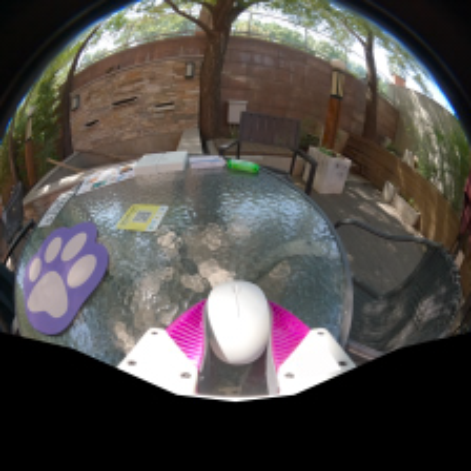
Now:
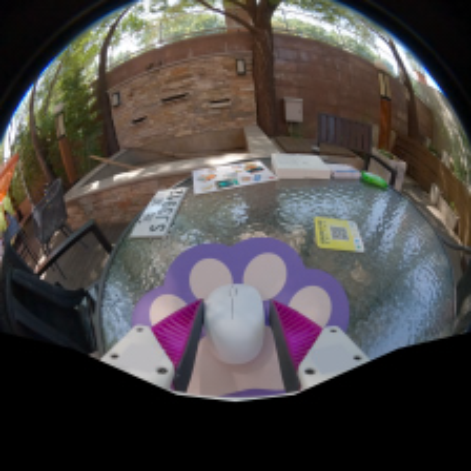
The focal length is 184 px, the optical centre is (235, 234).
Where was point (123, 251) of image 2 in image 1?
[32, 236]
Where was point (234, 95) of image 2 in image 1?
[179, 98]
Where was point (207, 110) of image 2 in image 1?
[151, 114]
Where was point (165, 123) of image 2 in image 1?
[113, 126]
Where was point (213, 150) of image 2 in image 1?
[153, 152]
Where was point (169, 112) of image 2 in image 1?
[118, 116]
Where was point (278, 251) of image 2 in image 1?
[88, 231]
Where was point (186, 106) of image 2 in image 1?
[133, 110]
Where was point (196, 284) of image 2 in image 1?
[47, 252]
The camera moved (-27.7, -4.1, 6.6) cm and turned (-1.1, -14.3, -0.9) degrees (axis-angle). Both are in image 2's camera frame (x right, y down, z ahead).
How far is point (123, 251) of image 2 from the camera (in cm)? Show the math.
In image 1: (32, 236)
Lens distortion: too large to triangulate
Depth by eye ≈ 30.0 cm
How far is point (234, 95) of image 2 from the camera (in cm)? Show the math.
In image 1: (179, 98)
Lens distortion: too large to triangulate
Depth by eye ≈ 230.6 cm
